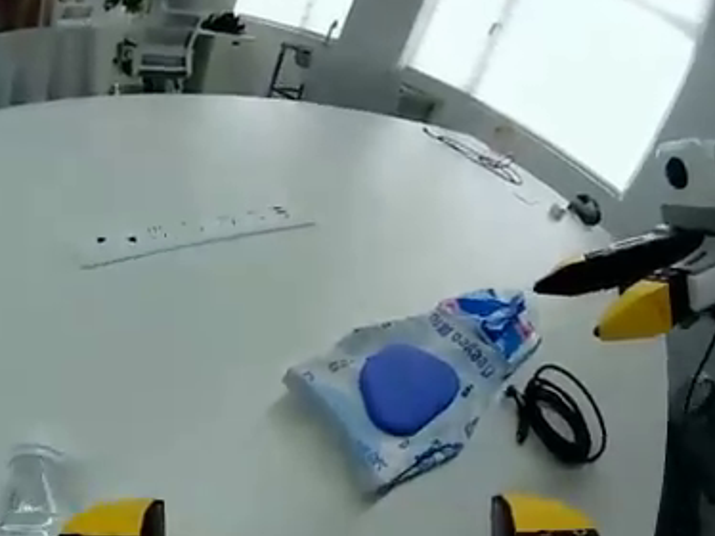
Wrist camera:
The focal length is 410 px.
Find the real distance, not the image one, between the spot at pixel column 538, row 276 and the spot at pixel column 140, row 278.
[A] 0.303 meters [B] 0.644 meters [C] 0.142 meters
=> [B] 0.644 meters
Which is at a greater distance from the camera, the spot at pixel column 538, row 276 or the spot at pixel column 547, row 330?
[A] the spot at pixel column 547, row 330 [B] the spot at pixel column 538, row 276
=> [B] the spot at pixel column 538, row 276
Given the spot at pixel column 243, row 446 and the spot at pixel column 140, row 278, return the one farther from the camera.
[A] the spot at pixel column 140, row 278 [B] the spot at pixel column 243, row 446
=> [A] the spot at pixel column 140, row 278
